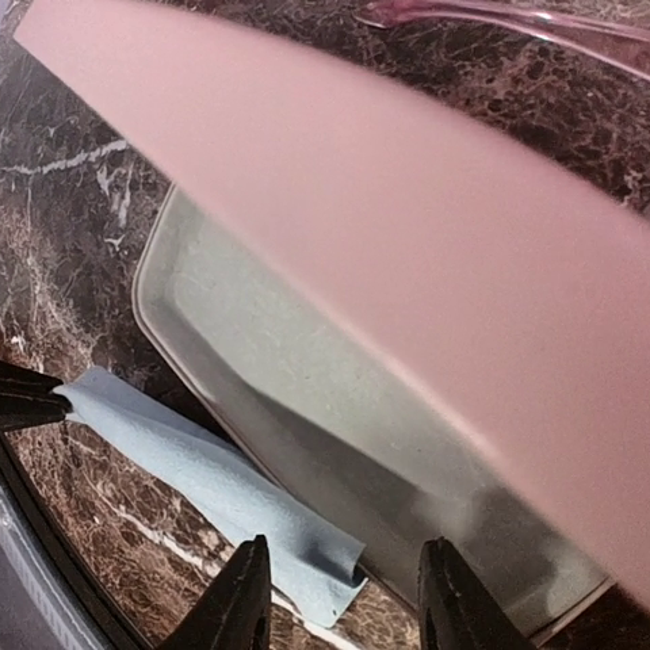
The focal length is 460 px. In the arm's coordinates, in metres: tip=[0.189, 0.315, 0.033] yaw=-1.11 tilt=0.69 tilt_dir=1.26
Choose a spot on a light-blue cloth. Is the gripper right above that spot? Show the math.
Light-blue cloth: at (316, 555)
Spot straight below the gripper: (362, 548)
Offset right in the image ≈ -0.013 m
Offset up in the image ≈ -0.005 m
Image right, in the arm's axes = (cos(yaw), sin(yaw)) = (cos(-1.11), sin(-1.11)) = (0.445, -0.896)
Image up, in the arm's axes = (-sin(yaw), cos(yaw)) = (0.896, 0.445)
Move = offset right × image right + offset up × image up = -0.013 × (0.445, -0.896) + (-0.005) × (0.896, 0.445) = (-0.010, 0.009) m
Target = tip + move = (0.189, 0.315) + (-0.010, 0.009) = (0.179, 0.324) m
Distance to move = √((-0.010)² + 0.009²) = 0.013 m
Lined up (within 0.02 m)? 0.013 < 0.02, so yes
